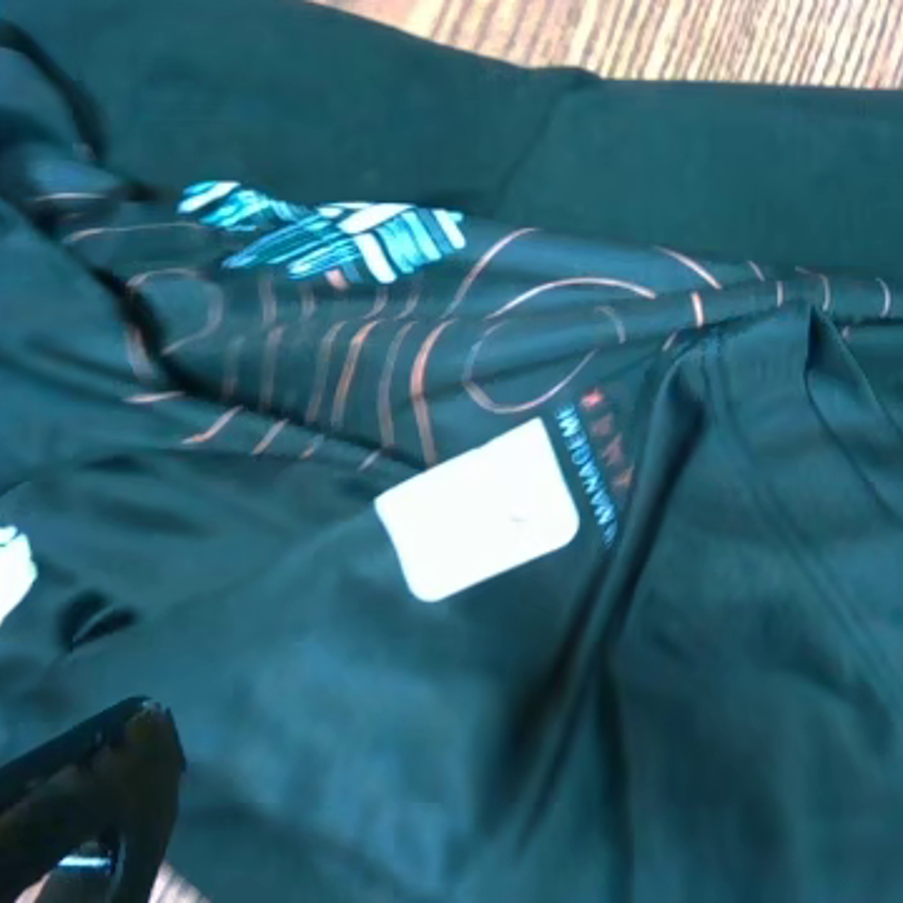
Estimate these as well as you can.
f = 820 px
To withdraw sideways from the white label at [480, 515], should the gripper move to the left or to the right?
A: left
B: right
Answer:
B
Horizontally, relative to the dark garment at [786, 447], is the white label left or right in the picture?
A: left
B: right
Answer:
A
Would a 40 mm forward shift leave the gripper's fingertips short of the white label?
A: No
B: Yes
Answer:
B
